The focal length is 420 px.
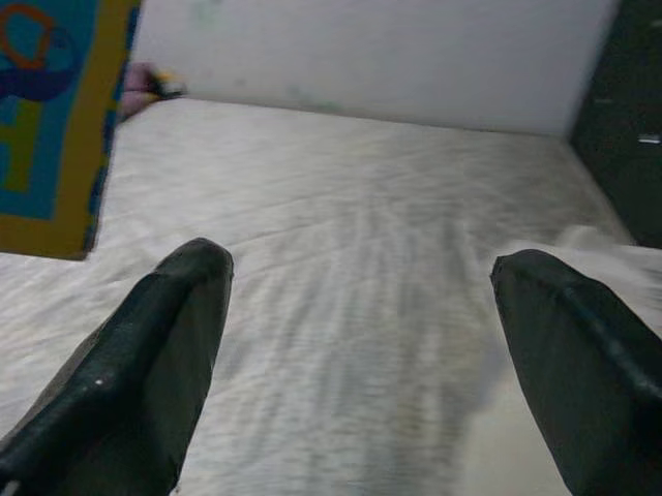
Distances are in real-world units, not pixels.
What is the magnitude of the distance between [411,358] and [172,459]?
538mm

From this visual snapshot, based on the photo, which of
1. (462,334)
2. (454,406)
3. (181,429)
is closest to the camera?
(181,429)

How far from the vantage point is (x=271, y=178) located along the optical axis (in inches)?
38.72

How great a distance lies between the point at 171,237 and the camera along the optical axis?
78.6 cm

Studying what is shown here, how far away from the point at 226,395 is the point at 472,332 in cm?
35.8

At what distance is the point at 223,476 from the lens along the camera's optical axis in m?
0.439

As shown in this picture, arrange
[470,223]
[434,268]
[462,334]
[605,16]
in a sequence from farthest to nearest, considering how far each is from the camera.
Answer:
[605,16] → [470,223] → [434,268] → [462,334]

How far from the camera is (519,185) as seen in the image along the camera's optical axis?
992 millimetres

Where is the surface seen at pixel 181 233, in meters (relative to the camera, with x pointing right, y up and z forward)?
(-0.280, 0.022, 0.796)

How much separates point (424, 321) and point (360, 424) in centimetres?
19.9

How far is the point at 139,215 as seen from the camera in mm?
843

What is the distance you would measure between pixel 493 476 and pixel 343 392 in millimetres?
213

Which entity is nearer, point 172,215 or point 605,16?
point 172,215

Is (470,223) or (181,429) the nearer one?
(181,429)

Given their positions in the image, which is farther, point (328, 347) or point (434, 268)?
point (434, 268)

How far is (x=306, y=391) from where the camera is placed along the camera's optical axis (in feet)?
1.731

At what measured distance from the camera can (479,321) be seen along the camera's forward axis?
63.9 centimetres

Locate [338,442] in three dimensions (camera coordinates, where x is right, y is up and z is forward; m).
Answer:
(0.011, -0.224, 0.475)

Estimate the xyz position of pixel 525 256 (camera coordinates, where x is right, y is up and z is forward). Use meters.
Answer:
(0.044, -0.003, 0.093)

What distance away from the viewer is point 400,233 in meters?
0.820

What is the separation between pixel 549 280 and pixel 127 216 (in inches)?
34.71

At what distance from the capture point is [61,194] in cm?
20.6

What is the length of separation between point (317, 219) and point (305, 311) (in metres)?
0.261
